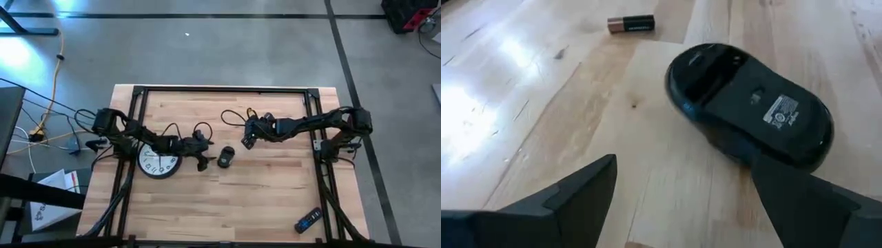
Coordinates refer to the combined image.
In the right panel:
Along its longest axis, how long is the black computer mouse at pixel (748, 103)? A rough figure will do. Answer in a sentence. In real life, the black computer mouse at pixel (748, 103) is about 10 centimetres long.
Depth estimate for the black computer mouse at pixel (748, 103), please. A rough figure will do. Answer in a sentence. The black computer mouse at pixel (748, 103) is at a depth of 13 centimetres.
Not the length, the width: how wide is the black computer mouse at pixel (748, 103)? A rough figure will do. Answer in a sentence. To grasp the black computer mouse at pixel (748, 103), the gripper must open about 6 centimetres.
